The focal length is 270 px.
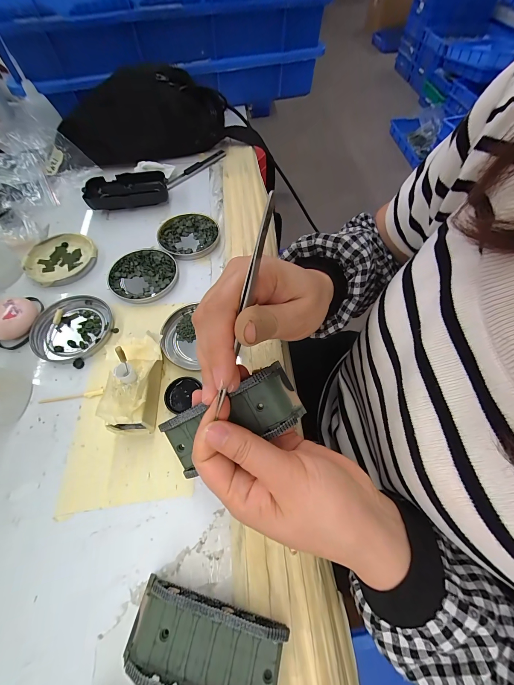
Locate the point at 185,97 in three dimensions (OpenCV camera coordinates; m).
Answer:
(-0.104, -0.360, 0.400)

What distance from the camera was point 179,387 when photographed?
0.260 meters

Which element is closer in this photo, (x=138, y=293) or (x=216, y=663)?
(x=216, y=663)

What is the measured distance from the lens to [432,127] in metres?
1.924

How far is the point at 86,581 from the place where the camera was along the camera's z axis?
0.194 m

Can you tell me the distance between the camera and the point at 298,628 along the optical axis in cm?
17.6

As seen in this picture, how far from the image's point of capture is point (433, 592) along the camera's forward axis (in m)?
0.156

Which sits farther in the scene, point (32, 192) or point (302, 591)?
point (32, 192)

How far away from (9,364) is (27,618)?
0.213 m

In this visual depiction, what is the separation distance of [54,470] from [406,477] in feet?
0.895

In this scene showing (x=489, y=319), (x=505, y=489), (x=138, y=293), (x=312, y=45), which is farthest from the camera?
(x=312, y=45)

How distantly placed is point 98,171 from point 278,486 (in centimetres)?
50.8

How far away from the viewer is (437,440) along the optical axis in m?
0.166

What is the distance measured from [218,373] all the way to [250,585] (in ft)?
0.524

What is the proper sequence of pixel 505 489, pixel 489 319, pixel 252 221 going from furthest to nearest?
pixel 252 221
pixel 489 319
pixel 505 489

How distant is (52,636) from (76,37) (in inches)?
27.64

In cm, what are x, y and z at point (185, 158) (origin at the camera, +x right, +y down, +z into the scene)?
(-11.8, -30.6, 45.2)

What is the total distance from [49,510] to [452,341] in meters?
0.319

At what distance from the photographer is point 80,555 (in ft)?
0.658

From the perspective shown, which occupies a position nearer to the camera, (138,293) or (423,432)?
(423,432)

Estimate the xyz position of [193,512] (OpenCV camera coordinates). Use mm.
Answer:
(-50, 133, 213)

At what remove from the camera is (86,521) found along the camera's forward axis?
21.0 centimetres

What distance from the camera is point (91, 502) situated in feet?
0.709
